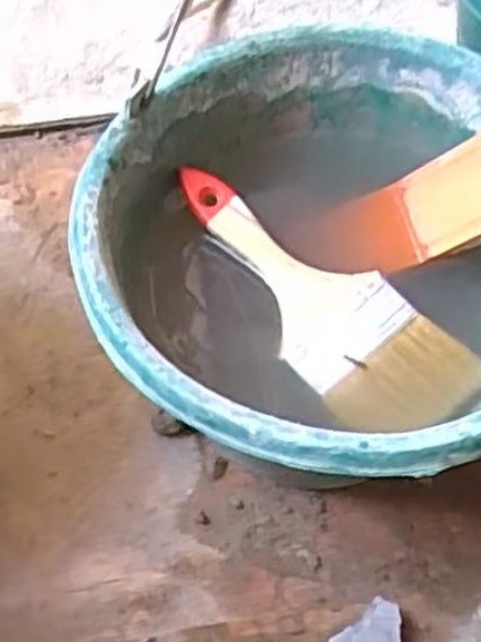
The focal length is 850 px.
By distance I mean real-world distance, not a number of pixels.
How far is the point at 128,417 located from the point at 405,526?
0.19m

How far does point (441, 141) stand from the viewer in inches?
20.56

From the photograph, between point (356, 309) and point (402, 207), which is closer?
point (356, 309)

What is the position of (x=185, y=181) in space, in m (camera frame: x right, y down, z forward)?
(-0.032, -0.079, 0.490)

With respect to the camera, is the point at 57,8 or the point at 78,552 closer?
the point at 78,552

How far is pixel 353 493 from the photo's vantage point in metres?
0.53

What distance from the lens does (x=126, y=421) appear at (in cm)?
55.8

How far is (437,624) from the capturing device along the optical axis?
488 millimetres

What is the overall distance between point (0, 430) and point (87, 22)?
39.5cm

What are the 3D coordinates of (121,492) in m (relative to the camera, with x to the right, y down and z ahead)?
(-0.075, 0.109, 0.526)

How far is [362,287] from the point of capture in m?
0.47

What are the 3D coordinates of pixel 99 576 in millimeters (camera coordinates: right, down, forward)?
(-85, 154, 498)

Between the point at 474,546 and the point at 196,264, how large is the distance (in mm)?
239

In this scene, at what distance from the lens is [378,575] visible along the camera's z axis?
0.50 meters

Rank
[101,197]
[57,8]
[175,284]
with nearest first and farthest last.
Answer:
[101,197], [175,284], [57,8]

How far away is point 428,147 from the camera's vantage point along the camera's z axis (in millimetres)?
527

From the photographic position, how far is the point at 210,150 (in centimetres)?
51.5

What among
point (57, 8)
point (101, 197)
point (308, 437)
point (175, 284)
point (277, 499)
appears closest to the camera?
point (308, 437)

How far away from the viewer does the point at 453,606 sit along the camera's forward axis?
494 millimetres

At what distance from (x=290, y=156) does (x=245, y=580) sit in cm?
26.3

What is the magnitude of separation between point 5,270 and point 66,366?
0.10 meters

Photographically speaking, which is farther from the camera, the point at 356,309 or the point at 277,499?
the point at 277,499

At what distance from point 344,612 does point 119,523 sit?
14.5 cm
